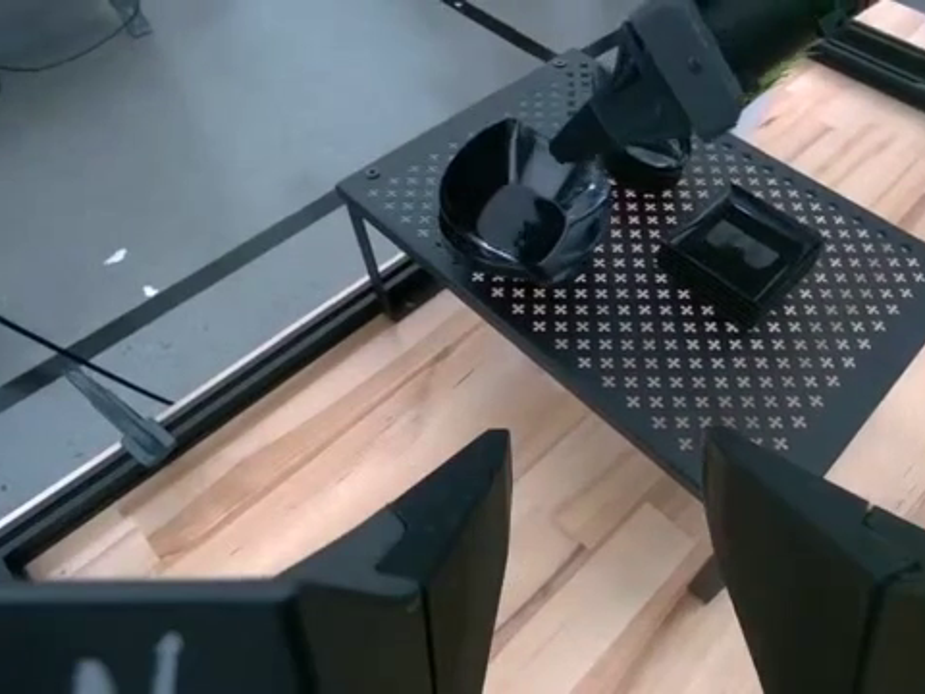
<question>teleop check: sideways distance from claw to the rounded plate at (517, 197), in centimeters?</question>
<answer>Left: 3.2 centimeters</answer>
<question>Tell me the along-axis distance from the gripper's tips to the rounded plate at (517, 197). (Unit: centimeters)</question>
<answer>27.1 centimeters</answer>
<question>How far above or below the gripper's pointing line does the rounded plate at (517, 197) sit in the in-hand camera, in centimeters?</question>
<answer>Up: 1.7 centimeters</answer>
